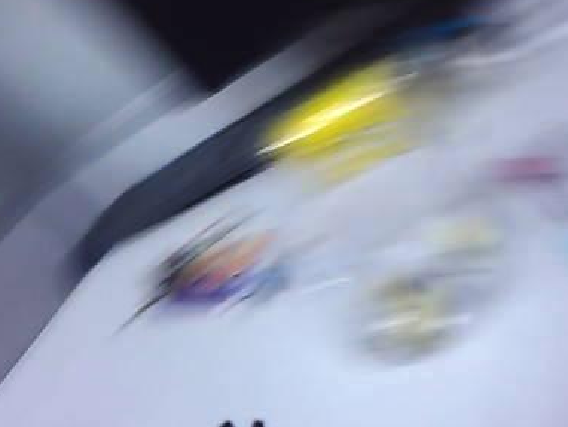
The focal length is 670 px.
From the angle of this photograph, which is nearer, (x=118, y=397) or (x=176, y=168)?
(x=118, y=397)

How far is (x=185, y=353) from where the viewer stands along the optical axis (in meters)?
0.473

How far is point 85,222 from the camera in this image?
0.950m

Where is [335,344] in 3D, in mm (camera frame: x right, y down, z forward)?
(27, 68, 356)

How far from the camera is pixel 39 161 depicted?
3.165ft

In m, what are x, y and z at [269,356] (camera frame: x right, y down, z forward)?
(-0.008, 0.081, 0.392)

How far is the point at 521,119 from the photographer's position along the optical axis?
38.4 centimetres

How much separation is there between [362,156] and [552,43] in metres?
0.144

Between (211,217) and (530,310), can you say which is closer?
(530,310)

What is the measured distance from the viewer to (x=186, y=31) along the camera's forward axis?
23.05 inches

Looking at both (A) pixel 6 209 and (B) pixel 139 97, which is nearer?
(B) pixel 139 97

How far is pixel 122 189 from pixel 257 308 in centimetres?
53.7

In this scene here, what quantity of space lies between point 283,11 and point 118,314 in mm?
311

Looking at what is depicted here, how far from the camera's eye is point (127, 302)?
0.641 m

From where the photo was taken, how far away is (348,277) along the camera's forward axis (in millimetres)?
395

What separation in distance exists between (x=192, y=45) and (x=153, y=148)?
0.945 ft

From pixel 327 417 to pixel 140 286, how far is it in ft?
1.210

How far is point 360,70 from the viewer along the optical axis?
0.465 m

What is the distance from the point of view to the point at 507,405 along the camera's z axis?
251 millimetres

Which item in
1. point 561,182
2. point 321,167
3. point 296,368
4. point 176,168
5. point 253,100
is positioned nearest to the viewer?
point 561,182

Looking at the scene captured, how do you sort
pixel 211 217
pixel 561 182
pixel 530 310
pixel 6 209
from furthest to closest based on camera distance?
pixel 6 209 → pixel 211 217 → pixel 561 182 → pixel 530 310

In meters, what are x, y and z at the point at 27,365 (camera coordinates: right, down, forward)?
(-0.259, 0.152, 0.710)

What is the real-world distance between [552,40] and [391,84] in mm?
107
